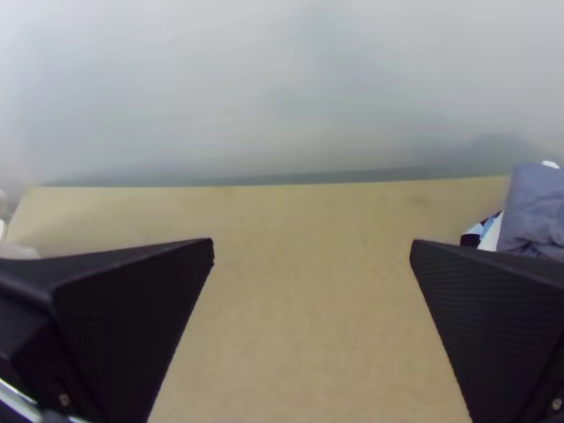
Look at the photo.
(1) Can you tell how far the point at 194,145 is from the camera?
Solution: approx. 51.4 cm
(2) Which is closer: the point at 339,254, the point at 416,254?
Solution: the point at 416,254
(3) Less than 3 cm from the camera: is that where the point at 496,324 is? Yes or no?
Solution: no
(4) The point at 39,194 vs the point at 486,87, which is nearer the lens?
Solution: the point at 486,87
